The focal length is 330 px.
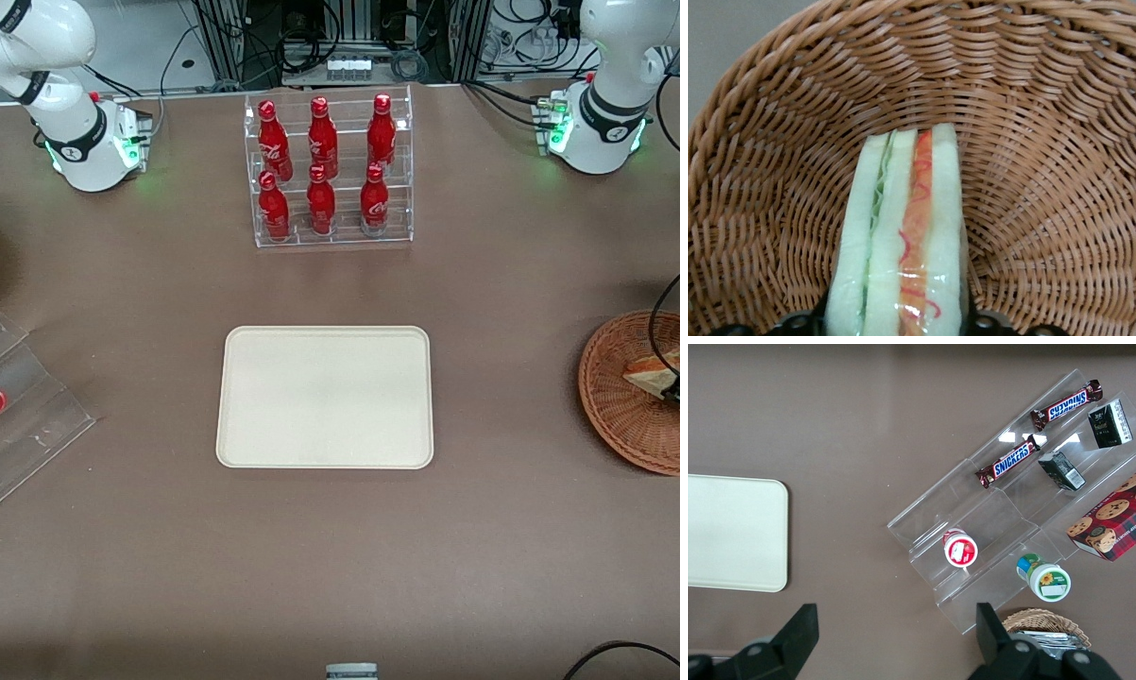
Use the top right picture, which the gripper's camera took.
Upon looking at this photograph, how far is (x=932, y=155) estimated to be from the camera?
0.151 m

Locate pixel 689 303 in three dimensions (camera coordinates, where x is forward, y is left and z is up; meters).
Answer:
(0.179, 0.119, -0.073)

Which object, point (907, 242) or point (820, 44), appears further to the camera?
point (820, 44)

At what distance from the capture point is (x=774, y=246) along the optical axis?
210mm

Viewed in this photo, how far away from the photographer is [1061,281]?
7.12 inches

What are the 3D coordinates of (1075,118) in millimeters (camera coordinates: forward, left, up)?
(172, -86, 26)

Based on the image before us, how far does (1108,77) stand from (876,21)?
102mm

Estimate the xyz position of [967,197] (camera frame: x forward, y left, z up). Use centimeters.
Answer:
(18.7, -3.2, -1.7)

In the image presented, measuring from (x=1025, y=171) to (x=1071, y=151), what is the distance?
0.086ft

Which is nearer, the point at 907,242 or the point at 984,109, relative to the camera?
the point at 907,242

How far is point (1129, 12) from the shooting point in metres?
0.125

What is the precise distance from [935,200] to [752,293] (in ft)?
0.460

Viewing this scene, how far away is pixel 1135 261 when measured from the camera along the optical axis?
0.175 m

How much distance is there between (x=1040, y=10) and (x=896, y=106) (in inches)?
3.32

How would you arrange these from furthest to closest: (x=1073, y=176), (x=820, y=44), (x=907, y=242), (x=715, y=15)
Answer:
(x=715, y=15) → (x=1073, y=176) → (x=820, y=44) → (x=907, y=242)

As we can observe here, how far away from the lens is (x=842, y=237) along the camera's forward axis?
0.450 ft

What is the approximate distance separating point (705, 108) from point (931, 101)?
108 mm

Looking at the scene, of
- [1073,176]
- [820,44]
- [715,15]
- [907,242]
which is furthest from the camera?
[715,15]

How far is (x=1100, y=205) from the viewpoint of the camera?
0.173 meters

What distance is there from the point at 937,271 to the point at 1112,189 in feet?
0.370

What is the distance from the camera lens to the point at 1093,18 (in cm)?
12.6

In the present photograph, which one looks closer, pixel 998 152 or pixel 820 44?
pixel 820 44

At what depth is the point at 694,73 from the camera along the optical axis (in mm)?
216
